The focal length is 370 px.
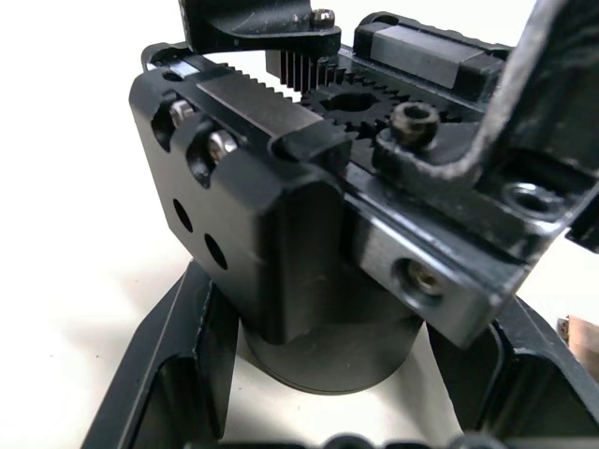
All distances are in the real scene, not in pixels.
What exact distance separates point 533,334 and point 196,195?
0.194ft

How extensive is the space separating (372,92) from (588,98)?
0.033m

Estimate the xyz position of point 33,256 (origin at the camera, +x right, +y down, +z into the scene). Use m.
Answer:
(-0.078, 0.010, 0.107)

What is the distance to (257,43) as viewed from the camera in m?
0.068

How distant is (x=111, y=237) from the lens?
113mm

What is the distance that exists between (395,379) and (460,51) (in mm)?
73

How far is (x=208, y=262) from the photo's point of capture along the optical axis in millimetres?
61

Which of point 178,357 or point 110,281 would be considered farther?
point 110,281

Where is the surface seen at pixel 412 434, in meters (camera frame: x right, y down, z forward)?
(0.025, 0.047, 0.080)

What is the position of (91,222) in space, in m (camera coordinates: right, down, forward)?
(-0.066, 0.000, 0.117)

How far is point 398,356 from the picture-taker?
0.275ft

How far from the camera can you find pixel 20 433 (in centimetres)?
7.6

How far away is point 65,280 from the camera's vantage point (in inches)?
4.01

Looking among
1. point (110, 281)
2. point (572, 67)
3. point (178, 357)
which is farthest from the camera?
point (110, 281)

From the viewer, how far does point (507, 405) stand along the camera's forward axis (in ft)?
0.203

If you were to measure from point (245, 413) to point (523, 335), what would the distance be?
2.33 inches

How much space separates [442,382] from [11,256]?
0.125 metres

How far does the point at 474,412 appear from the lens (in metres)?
0.067

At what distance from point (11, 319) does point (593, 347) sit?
0.148m

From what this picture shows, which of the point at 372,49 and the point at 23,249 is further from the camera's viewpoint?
the point at 23,249

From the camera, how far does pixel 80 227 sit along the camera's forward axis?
0.377ft

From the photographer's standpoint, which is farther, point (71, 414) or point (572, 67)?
point (71, 414)

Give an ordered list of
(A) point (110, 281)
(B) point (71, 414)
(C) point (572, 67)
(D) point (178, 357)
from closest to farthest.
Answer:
(C) point (572, 67) → (D) point (178, 357) → (B) point (71, 414) → (A) point (110, 281)
